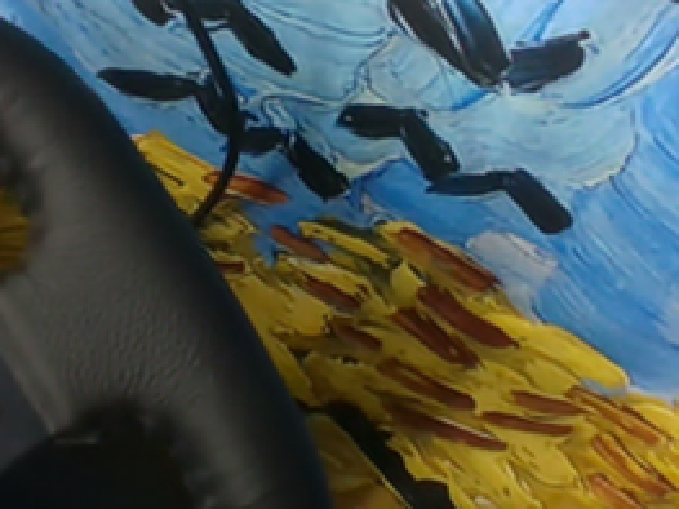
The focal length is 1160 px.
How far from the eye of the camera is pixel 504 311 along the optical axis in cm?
35.4

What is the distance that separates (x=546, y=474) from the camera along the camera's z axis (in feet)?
1.230

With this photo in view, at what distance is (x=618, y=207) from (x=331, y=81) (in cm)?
8.9

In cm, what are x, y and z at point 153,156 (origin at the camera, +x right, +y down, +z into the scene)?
(-5.5, -2.9, 34.3)

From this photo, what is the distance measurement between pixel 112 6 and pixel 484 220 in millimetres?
123

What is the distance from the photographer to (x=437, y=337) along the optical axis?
35.9cm

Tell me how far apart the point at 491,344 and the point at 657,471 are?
2.62 inches

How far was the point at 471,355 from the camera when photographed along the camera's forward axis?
0.361 m

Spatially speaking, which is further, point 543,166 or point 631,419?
point 631,419

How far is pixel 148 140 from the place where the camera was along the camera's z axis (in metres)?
0.341

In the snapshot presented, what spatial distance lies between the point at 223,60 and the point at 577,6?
0.098 metres

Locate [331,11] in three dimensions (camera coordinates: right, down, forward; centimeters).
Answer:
(-0.2, -6.7, 32.1)

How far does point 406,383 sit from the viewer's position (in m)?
0.368

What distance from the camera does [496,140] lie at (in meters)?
0.331

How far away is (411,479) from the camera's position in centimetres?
38.2

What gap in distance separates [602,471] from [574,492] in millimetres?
12

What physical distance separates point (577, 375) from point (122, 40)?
0.554 ft

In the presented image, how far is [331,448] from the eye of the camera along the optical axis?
1.255ft

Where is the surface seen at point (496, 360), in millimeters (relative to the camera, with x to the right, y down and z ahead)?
(48, 32, 361)
